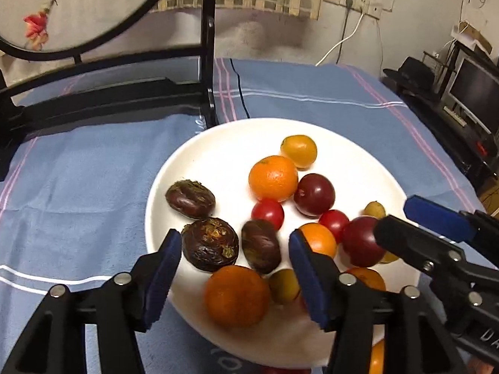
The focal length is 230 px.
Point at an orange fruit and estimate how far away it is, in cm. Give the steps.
Pixel: (272, 178)
Edge pixels: (248, 178), (298, 178)
Span in the image = 298 − 248 = 50 px
Physical span ≈ 4.5 cm
Distance = focal length × physical span ÷ span in the image = 230 × 4.5 ÷ 50 = 20.7 cm
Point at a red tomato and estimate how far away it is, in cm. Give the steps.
Pixel: (270, 210)
Edge pixels: (255, 205), (283, 219)
Span in the image = √((283 − 255)² + (219 − 205)²) = 31 px
Physical span ≈ 2.7 cm
Distance = focal length × physical span ÷ span in the image = 230 × 2.7 ÷ 31 = 20.0 cm
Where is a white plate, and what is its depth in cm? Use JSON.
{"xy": [220, 157], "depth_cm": 24.6}
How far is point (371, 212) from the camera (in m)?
0.196
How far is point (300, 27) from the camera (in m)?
0.832
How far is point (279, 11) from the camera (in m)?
0.651
